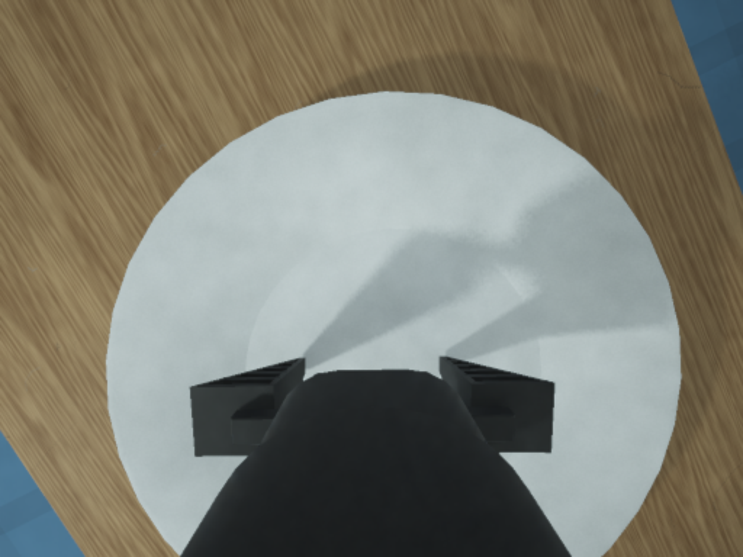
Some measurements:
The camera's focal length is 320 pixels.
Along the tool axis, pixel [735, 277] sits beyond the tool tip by 0.4 in.
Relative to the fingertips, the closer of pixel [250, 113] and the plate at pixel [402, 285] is the plate.
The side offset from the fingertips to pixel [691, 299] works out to 6.5 in to the right.
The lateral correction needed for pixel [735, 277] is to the right.
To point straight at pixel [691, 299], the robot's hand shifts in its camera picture up.
